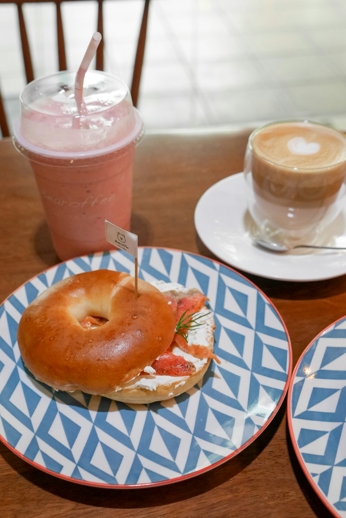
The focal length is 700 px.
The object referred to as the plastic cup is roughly 14.4 cm long.
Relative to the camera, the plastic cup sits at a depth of 54.4 cm.
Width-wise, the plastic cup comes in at 9.0 cm.
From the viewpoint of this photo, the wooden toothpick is 51.9 cm away.
